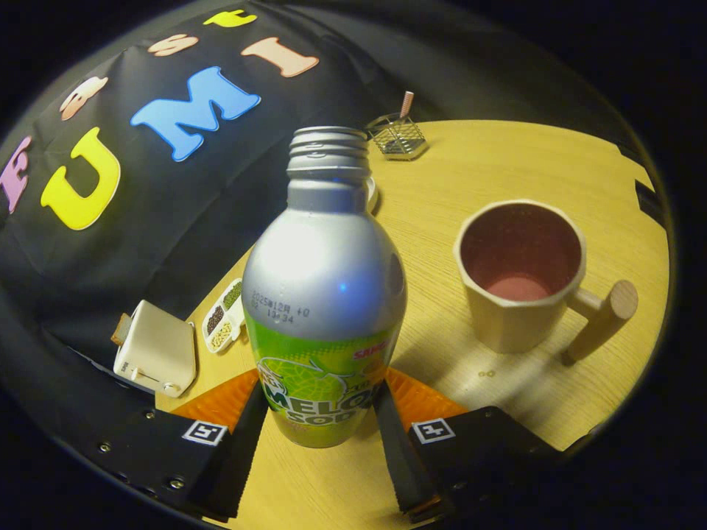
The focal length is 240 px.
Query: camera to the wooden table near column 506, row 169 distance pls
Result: 32.2 centimeters.
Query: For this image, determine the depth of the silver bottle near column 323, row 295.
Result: 7.1 centimeters.
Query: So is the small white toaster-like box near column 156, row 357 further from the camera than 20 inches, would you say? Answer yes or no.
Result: No.
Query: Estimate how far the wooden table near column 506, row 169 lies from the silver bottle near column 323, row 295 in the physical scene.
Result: 42.4 centimeters.
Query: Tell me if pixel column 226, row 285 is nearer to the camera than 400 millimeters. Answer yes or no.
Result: No.
